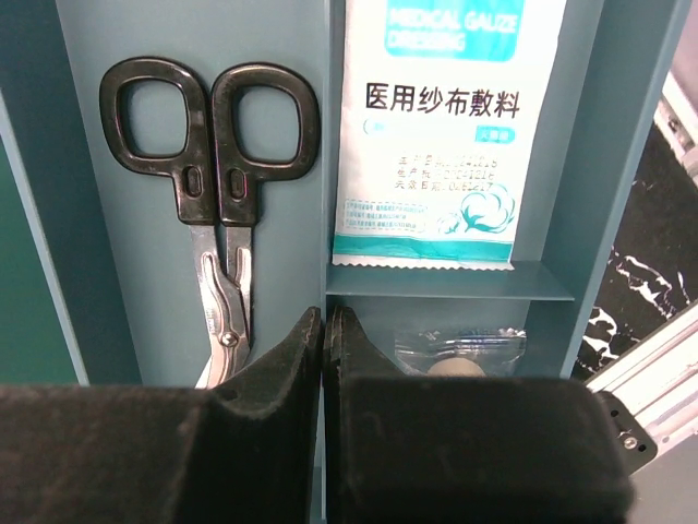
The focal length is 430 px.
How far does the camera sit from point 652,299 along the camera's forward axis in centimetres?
30.3

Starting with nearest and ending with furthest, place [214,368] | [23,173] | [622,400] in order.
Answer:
[23,173] < [214,368] < [622,400]

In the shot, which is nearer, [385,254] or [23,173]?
[23,173]

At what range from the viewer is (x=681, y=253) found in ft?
0.971

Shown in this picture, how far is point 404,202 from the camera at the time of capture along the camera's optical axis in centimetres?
13.0

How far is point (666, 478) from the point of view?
33.7 centimetres

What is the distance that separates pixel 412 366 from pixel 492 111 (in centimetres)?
9.1

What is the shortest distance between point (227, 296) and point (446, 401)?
0.119m

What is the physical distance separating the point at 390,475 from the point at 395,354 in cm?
12.9

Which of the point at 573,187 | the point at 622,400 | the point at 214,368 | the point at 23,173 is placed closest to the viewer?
the point at 23,173

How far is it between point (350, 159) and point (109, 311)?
0.305ft

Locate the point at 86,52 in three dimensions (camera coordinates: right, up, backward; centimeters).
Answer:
(-7.1, 5.7, -11.4)

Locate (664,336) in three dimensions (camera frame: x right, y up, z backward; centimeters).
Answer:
(23.0, -5.2, -30.9)

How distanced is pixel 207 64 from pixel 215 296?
7.0 cm

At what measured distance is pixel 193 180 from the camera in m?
0.128

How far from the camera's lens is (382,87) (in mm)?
118

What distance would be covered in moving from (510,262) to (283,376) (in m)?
0.089

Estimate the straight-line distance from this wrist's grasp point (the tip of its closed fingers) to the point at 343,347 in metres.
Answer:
0.048

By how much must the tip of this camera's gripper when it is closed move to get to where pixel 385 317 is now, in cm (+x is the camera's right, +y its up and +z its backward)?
(2.1, -0.1, 0.0)

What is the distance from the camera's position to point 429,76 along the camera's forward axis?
117mm

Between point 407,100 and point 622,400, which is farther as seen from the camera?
point 622,400

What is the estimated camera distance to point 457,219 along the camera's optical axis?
0.133 metres

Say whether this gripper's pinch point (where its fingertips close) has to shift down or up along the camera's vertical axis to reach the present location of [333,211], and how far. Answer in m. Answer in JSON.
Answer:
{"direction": "up", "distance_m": 0.033}

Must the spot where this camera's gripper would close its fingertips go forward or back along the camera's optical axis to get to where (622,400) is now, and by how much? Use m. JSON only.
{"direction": "forward", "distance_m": 0.173}

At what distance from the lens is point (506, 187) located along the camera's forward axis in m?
0.130

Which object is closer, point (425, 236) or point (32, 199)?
point (32, 199)

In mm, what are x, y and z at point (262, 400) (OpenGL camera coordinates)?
(-14, -22, -70)
